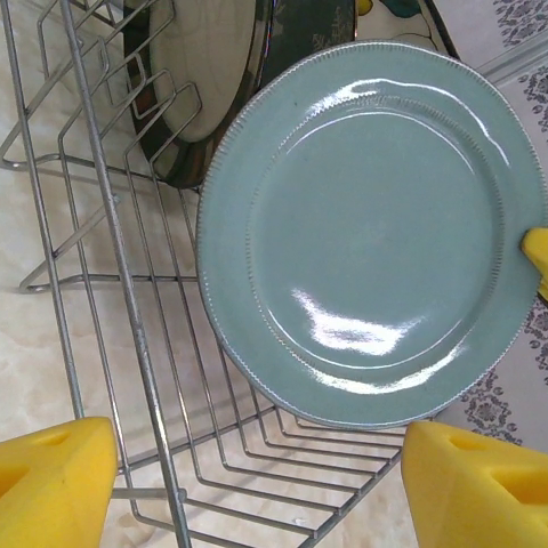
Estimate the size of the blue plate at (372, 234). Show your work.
Physical size ≈ 21.0 cm
Opposite edges: (336, 425), (404, 43)
Size in the image = √((404 - 336)² + (425 - 43)²) = 388 px
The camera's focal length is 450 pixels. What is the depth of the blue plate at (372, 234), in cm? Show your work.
Distance from the camera = focal length · physical size / size in the image = 450 · 21.0 / 388 = 24.4 cm
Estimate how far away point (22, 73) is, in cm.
31.0
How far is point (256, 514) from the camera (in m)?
0.341
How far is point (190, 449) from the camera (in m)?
0.312
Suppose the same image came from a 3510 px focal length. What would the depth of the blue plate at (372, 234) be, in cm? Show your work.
Distance from the camera = focal length · physical size / size in the image = 3510 · 21.0 / 388 = 190.0 cm
